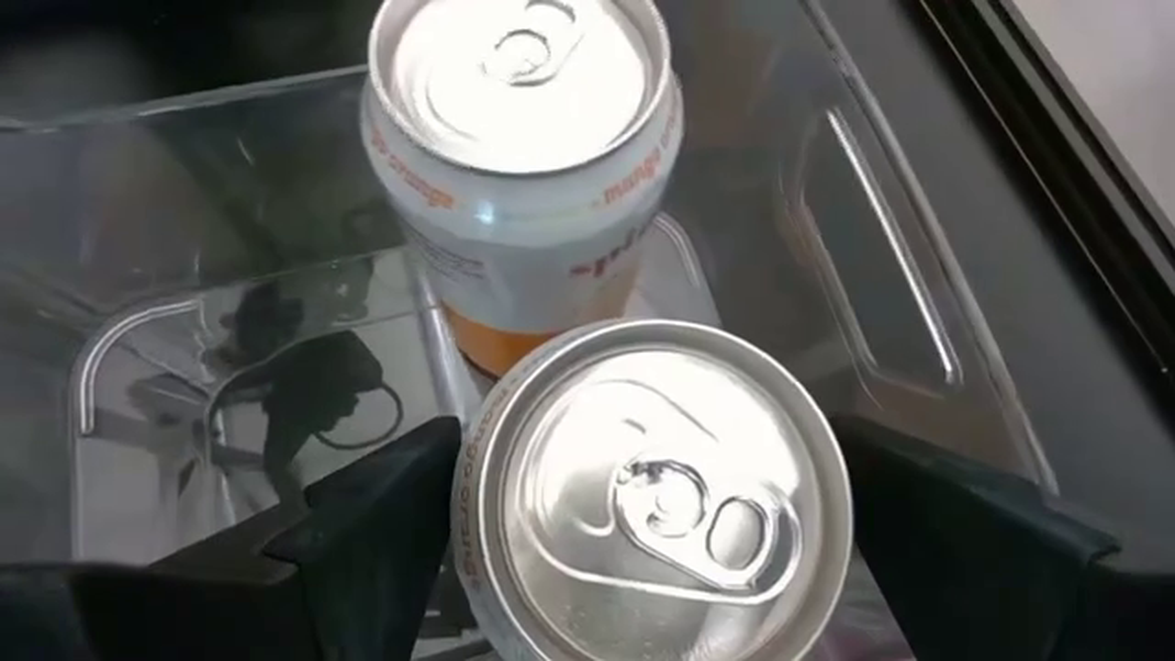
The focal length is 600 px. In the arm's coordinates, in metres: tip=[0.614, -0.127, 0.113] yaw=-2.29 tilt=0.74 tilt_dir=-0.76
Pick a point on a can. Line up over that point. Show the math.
Can: at (654, 513)
Where the gripper would land: (645, 437)
Offset right in the image ≈ -0.002 m
Offset up in the image ≈ -0.015 m
Image right, in the arm's axes = (cos(yaw), sin(yaw)) = (cos(-2.29), sin(-2.29)) = (-0.659, -0.752)
Image up, in the arm's axes = (-sin(yaw), cos(yaw)) = (0.752, -0.659)
Move = offset right × image right + offset up × image up = -0.002 × (-0.659, -0.752) + (-0.015) × (0.752, -0.659) = (-0.010, 0.011) m
Target = tip + move = (0.614, -0.127) + (-0.010, 0.011) = (0.604, -0.116) m
Distance to move = √((-0.010)² + 0.011²) = 0.015 m
Already lined up (within 0.02 m)? 0.015 < 0.02, so yes
